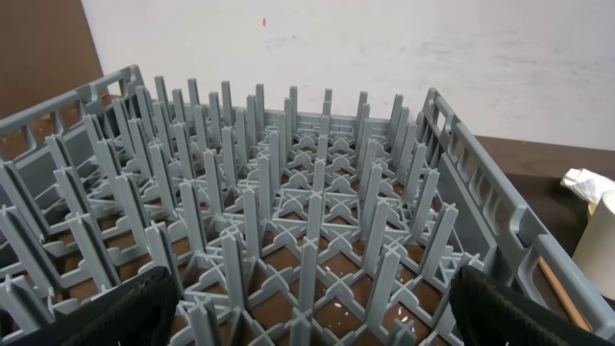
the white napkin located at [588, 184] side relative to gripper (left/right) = right
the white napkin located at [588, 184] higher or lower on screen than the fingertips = higher
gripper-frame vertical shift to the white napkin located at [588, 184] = down: 10.3 cm
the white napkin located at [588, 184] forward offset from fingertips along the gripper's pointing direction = 25.9 cm
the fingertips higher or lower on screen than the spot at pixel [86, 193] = lower
